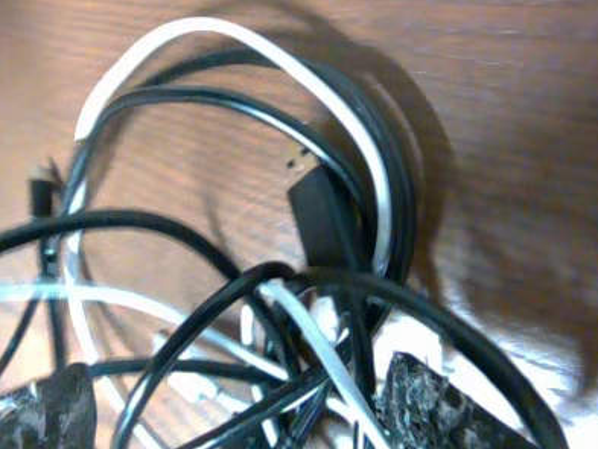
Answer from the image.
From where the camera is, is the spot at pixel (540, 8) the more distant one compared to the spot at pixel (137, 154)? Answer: No
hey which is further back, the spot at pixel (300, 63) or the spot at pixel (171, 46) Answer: The spot at pixel (171, 46)
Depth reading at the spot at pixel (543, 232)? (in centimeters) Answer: 10.5 centimetres
